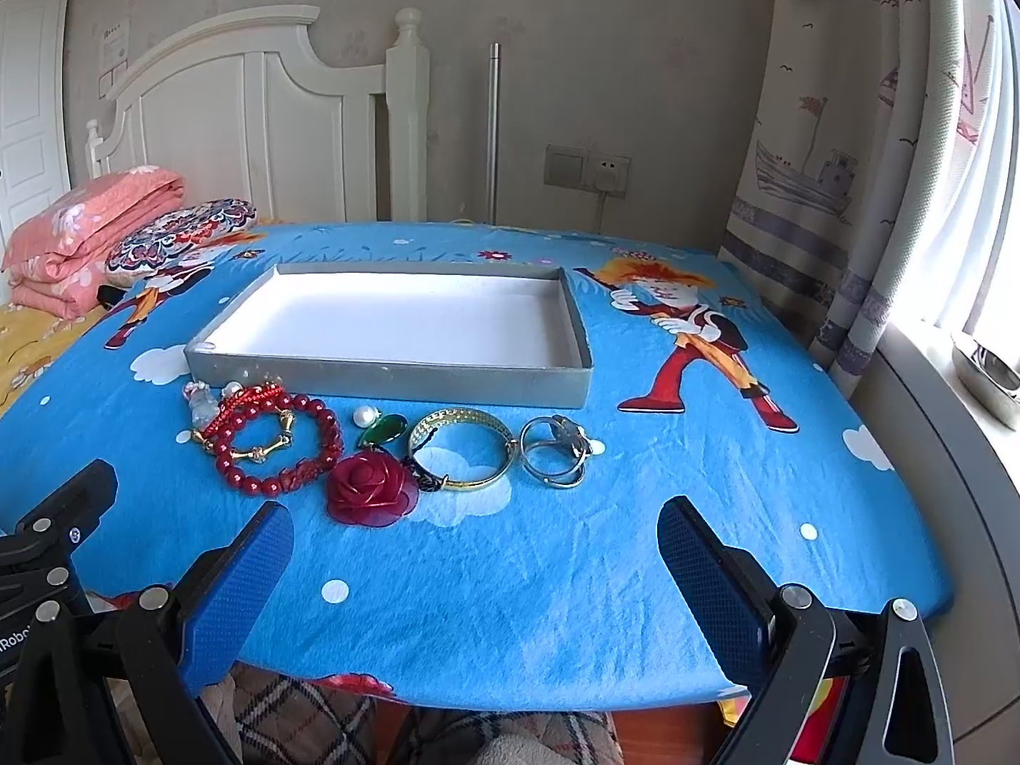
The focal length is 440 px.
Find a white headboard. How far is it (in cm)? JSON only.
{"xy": [233, 102], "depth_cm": 89.2}
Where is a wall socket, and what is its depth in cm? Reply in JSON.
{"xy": [571, 166], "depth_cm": 84.1}
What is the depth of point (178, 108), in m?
0.933
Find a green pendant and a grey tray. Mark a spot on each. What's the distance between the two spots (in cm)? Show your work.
Green pendant: pixel (388, 428), depth ≈ 26.5 cm
Grey tray: pixel (423, 331), depth ≈ 36.2 cm
Gap across the image ≈ 7.1 cm
Depth gap = 36.2 - 26.5 = 9.7 cm
Distance = √(gap across the image² + depth gap²) = √(7.1² + 9.7²) = 12.0 cm
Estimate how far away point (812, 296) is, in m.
0.500
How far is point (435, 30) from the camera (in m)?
0.735
